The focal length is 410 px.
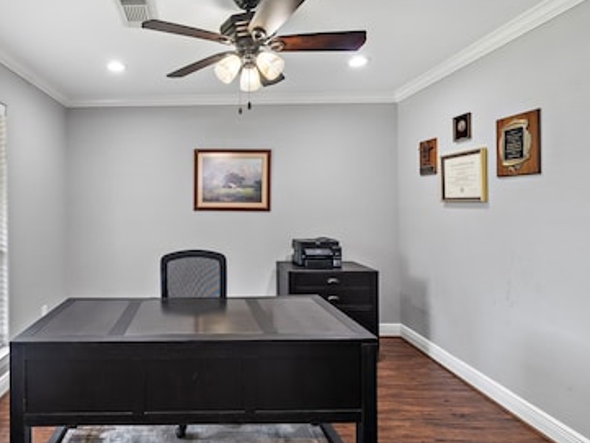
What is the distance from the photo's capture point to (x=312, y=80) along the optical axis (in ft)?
12.6

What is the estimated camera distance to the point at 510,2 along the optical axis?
2557mm

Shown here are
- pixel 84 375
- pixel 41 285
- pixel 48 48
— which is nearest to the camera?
pixel 84 375

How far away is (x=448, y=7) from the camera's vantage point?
254cm

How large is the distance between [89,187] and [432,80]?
11.2 feet

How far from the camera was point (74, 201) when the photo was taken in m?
3.96

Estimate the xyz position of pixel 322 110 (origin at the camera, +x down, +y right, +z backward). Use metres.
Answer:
(-1.16, 0.24, -4.39)

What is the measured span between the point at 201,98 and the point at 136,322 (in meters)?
2.78

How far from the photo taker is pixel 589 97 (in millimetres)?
2483

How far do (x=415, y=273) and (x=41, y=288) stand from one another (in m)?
3.46

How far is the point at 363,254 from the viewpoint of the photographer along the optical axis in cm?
453

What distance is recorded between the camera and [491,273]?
128 inches

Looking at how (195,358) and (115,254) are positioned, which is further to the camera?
(115,254)

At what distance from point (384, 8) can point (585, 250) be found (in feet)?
5.49

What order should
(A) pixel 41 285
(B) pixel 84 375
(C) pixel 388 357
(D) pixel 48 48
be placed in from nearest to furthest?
(B) pixel 84 375
(D) pixel 48 48
(A) pixel 41 285
(C) pixel 388 357

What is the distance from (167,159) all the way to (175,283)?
186 cm

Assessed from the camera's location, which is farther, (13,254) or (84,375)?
(13,254)

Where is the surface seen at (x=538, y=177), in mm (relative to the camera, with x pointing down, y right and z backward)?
(-277, 1385, -2826)

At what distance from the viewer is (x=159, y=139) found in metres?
4.10

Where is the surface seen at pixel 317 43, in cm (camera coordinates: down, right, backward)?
(-90, 10, -211)

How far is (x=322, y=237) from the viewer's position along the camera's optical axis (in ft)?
14.0

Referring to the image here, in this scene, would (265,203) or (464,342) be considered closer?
(464,342)

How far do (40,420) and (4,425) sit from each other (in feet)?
3.47
